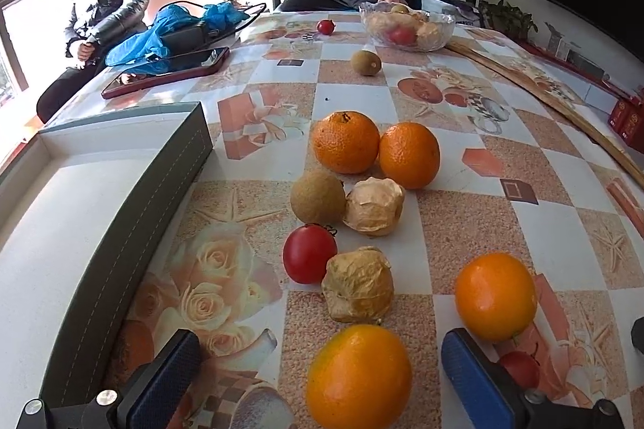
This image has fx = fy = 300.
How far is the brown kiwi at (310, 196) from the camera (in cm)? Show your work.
Physical span ≈ 2.6 cm
Edges: (289, 196), (345, 196)
Span in pixels = 345 − 289 = 56 px
Distance = focal length × physical span ÷ span in pixels = 300 × 2.6 ÷ 56 = 13.9 cm
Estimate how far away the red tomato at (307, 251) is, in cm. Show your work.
Physical span ≈ 2.5 cm
Edges: (292, 280), (322, 226)
Span in pixels = √((322 − 292)² + (280 − 226)²) = 62 px
Distance = focal length × physical span ÷ span in pixels = 300 × 2.5 ÷ 62 = 12.1 cm
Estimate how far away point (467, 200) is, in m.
0.157
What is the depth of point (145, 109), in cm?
16.6
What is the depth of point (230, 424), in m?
0.095
